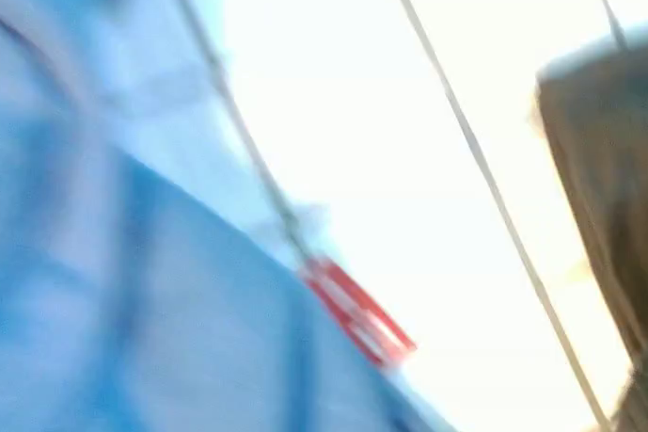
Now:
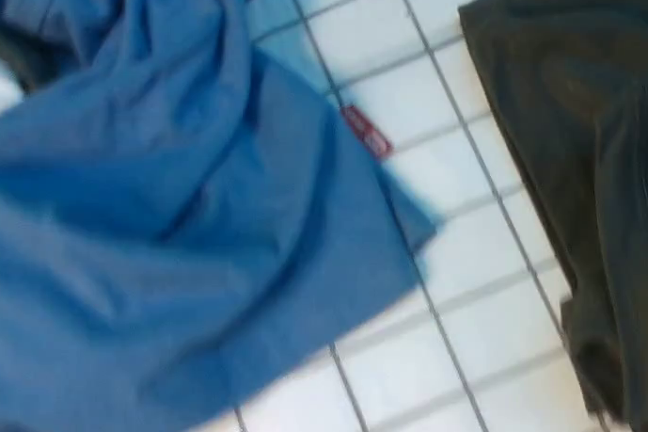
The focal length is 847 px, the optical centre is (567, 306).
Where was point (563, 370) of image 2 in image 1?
out of view
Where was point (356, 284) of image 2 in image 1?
out of view
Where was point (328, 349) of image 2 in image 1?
out of view
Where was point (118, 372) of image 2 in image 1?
out of view
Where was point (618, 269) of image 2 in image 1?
out of view
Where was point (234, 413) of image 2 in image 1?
out of view
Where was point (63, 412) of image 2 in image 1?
out of view
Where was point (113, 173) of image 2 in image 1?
out of view
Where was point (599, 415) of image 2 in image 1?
out of view
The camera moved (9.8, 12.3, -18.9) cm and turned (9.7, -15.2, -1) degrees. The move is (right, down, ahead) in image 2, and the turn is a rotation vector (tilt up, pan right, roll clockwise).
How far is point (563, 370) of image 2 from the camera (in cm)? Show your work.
Match in image 1: out of view, so can't triangulate
Estimated depth ≈ 36.6 cm
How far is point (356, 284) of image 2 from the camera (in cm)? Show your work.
Match in image 1: out of view, so can't triangulate
Estimated depth ≈ 36.5 cm
